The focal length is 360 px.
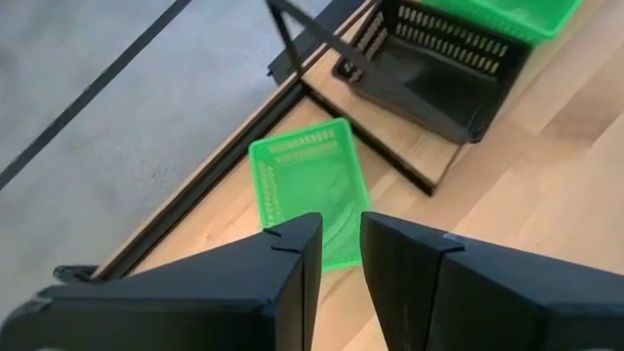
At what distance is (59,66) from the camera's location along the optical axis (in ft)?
5.218

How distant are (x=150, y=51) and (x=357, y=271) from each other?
1485 mm

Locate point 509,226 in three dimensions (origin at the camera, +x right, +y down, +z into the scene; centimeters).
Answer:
(20.4, 5.3, 37.4)

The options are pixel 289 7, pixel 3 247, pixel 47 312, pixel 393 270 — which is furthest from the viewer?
pixel 3 247

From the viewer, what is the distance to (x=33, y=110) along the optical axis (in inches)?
60.80

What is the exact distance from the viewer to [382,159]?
41.7cm

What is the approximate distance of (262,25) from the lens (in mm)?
1452

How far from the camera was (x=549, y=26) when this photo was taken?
0.377m

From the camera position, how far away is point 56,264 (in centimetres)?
130.7

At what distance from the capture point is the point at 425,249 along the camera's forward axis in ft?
0.221

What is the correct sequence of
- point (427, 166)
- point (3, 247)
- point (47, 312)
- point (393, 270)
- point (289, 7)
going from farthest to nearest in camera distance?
1. point (3, 247)
2. point (427, 166)
3. point (289, 7)
4. point (393, 270)
5. point (47, 312)

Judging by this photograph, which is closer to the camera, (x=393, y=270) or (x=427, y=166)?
(x=393, y=270)

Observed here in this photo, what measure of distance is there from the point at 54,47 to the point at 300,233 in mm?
2052

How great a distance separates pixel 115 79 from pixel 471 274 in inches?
68.56

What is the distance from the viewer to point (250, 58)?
141.3 centimetres

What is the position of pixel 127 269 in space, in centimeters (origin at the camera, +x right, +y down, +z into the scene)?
(-22.3, 11.3, 43.2)

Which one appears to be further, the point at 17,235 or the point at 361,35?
the point at 17,235

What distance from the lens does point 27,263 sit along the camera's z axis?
1.333m

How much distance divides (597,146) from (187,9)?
1597mm

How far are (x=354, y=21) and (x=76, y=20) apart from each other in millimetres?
1747

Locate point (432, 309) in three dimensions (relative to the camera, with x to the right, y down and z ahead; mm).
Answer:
(22, 24, 65)

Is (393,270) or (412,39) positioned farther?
(412,39)

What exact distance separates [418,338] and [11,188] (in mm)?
1866
